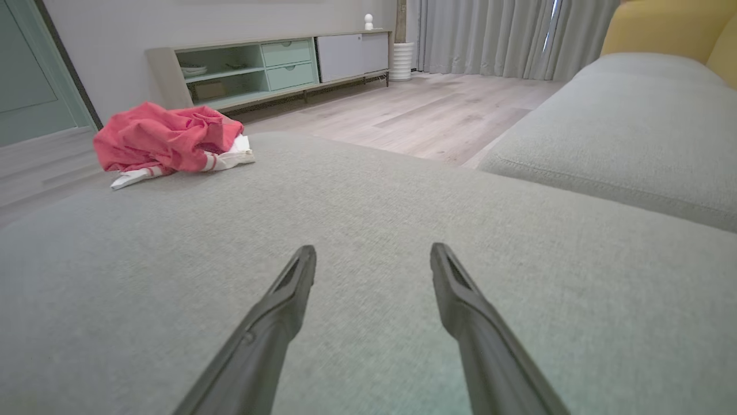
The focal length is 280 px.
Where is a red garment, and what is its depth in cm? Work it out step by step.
Position in the image: (152, 136)
Edges: (96, 134), (233, 142)
Span in the image = √((233 − 96)² + (142 − 134)²) = 137 px
Physical span ≈ 18.4 cm
Depth = focal length × physical span ÷ span in the image = 280 × 18.4 ÷ 137 = 37.6 cm
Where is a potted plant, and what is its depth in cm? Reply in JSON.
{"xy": [400, 71], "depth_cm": 304.9}
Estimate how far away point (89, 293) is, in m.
0.214
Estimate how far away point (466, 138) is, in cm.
154.9
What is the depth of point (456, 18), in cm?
315.8
